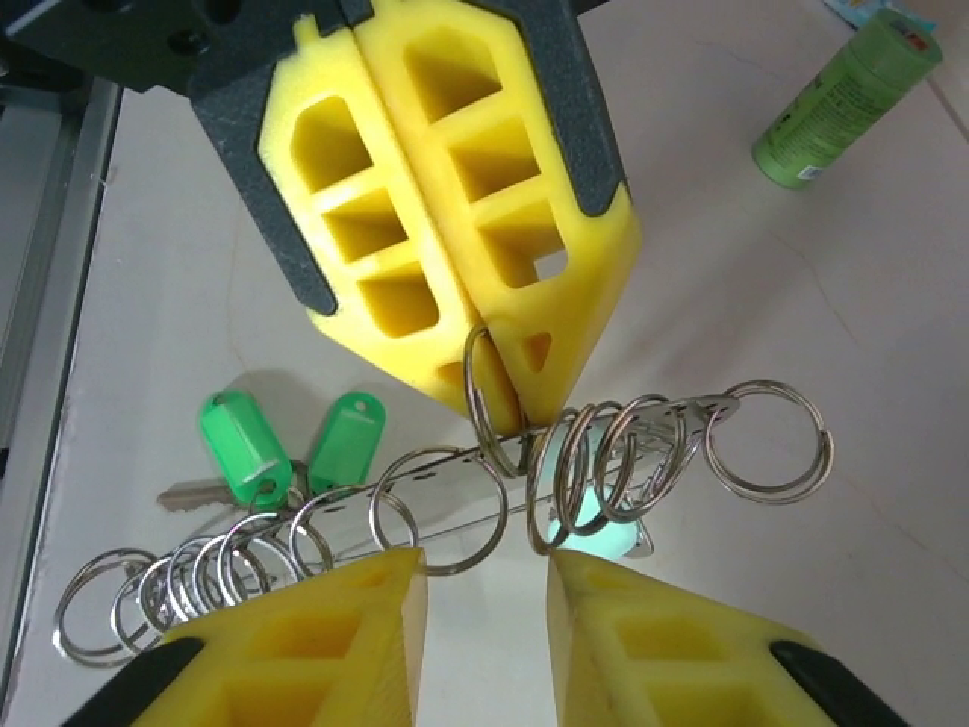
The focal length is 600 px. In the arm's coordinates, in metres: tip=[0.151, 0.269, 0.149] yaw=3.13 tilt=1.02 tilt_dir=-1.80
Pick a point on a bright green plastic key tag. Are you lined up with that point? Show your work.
Bright green plastic key tag: pixel (341, 461)
Going straight down, the gripper lands at: (357, 640)
Error right in the picture ≈ -0.014 m
Error up in the picture ≈ 0.061 m
Picture right, in the arm's axes = (cos(yaw), sin(yaw)) = (cos(3.13), sin(3.13)) = (-1.000, 0.012)
Picture up, in the arm's axes = (-sin(yaw), cos(yaw)) = (-0.012, -1.000)
Move = error right × picture right + error up × picture up = -0.014 × (-1.000, 0.012) + 0.061 × (-0.012, -1.000) = (0.013, -0.061) m
Goal = tip + move = (0.151, 0.269) + (0.013, -0.061) = (0.164, 0.208) m
Length of the move = √(0.013² + (-0.061)²) = 0.062 m
Lined up (within 0.02 m)? 0.062 ≥ 0.02, so no
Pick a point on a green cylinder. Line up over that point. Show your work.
Green cylinder: pixel (889, 53)
Going straight down, the gripper lands at: (357, 640)
Error right in the picture ≈ 0.258 m
Error up in the picture ≈ 0.311 m
Picture right, in the arm's axes = (cos(yaw), sin(yaw)) = (cos(3.13), sin(3.13)) = (-1.000, 0.012)
Picture up, in the arm's axes = (-sin(yaw), cos(yaw)) = (-0.012, -1.000)
Move = error right × picture right + error up × picture up = 0.258 × (-1.000, 0.012) + 0.311 × (-0.012, -1.000) = (-0.262, -0.308) m
Goal = tip + move = (0.151, 0.269) + (-0.262, -0.308) = (-0.111, -0.039) m
Length of the move = √((-0.262)² + (-0.308)²) = 0.404 m
Lined up before moving (within 0.02 m)? 0.404 ≥ 0.02, so no
